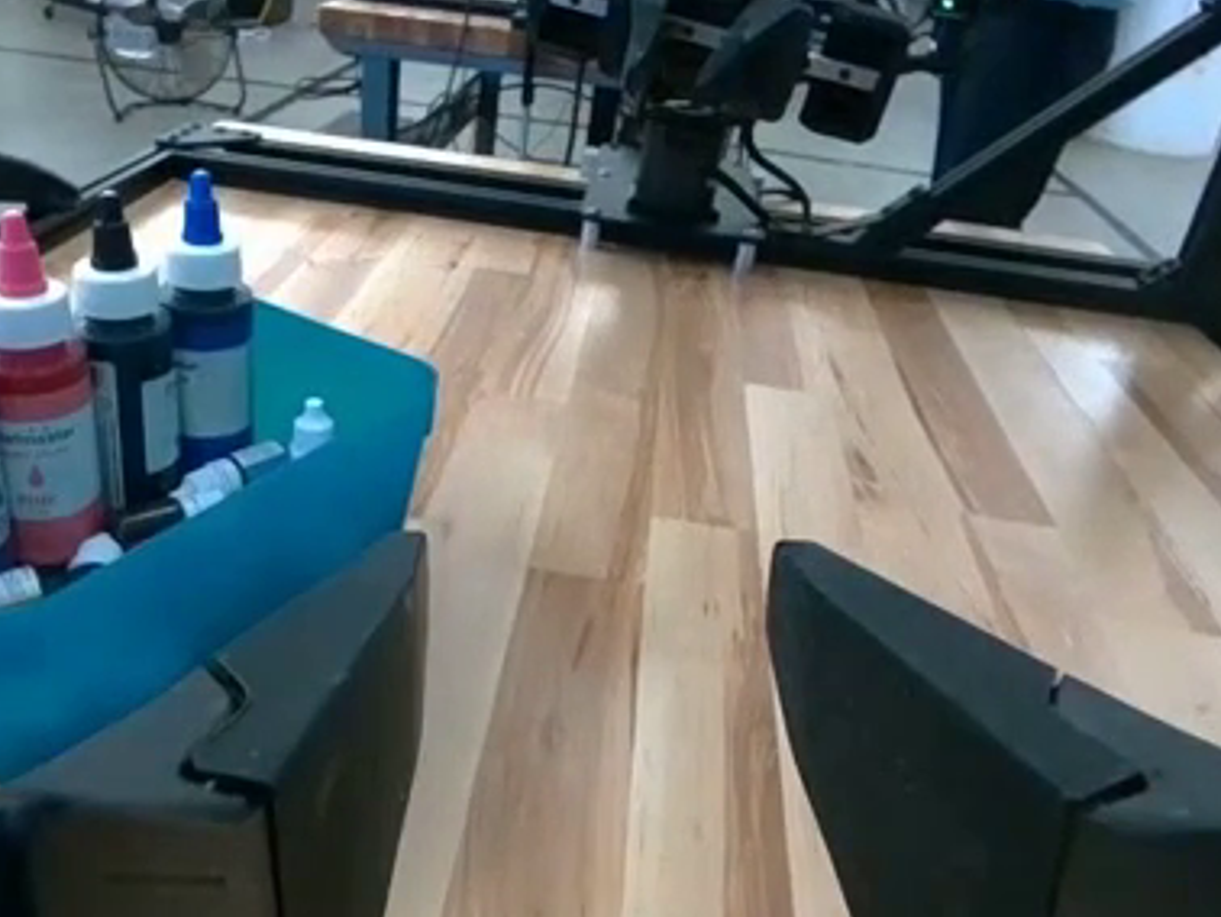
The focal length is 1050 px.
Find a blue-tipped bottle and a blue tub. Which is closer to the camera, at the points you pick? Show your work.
Blue-tipped bottle: pixel (205, 266), depth: about 37.8 cm
Blue tub: pixel (11, 679), depth: about 25.2 cm
Comparison: 25.2 < 37.8
Closer to the camera: blue tub
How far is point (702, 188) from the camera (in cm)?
73.4
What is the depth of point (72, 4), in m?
4.36
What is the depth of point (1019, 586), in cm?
42.1
